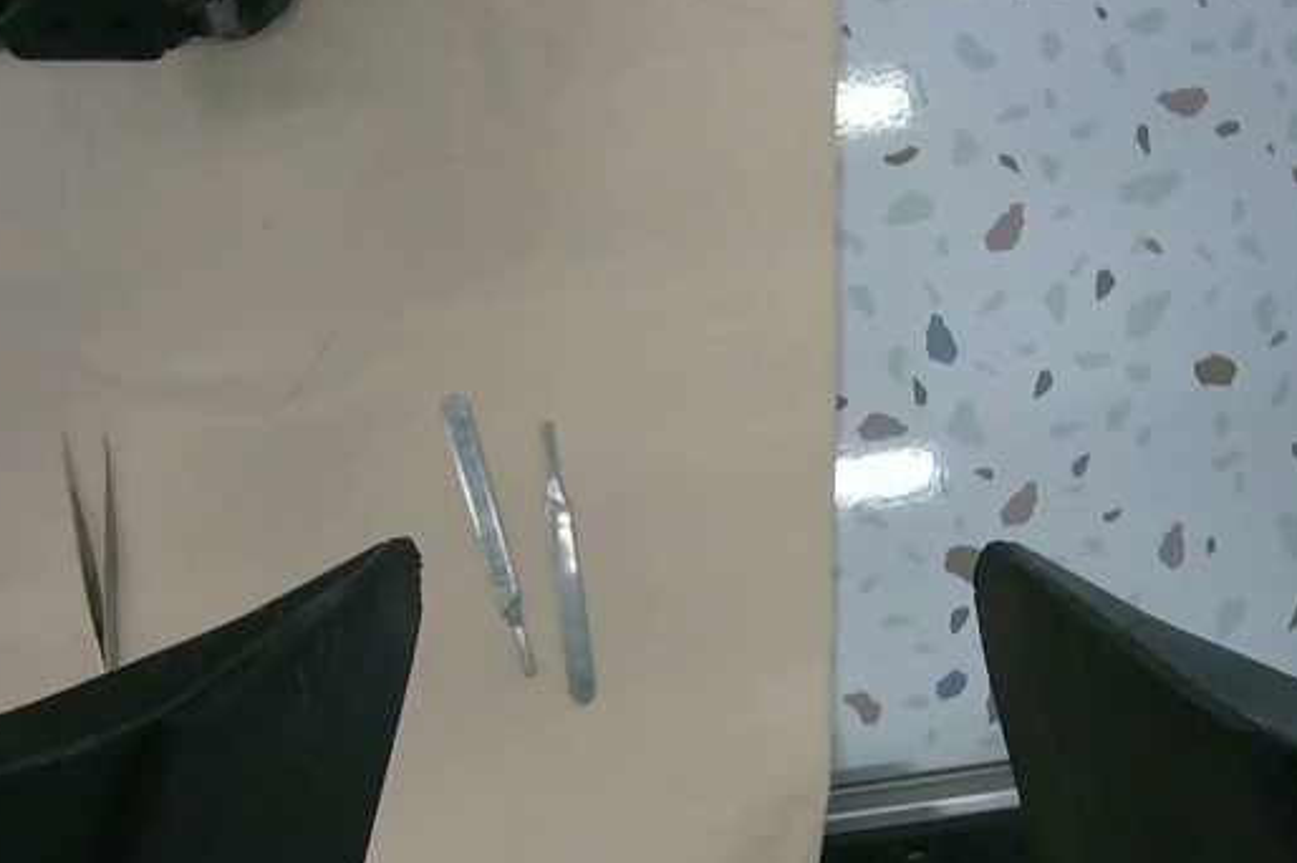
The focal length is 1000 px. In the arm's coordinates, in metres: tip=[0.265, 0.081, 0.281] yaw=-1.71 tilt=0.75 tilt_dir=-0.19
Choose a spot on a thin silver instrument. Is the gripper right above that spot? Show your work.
Thin silver instrument: pixel (460, 417)
Spot straight below the gripper: (676, 405)
Offset right in the image ≈ -0.089 m
Offset up in the image ≈ -0.004 m
Image right, in the arm's axes = (cos(yaw), sin(yaw)) = (cos(-1.71), sin(-1.71)) = (-0.139, -0.990)
Image up, in the arm's axes = (-sin(yaw), cos(yaw)) = (0.990, -0.139)
Move = offset right × image right + offset up × image up = -0.089 × (-0.139, -0.990) + (-0.004) × (0.990, -0.139) = (0.008, 0.089) m
Goal = tip + move = (0.265, 0.081) + (0.008, 0.089) = (0.273, 0.170) m
Distance to move = √(0.008² + 0.089²) = 0.089 m
Lined up (within 0.02 m)? 0.089 ≥ 0.02, so no
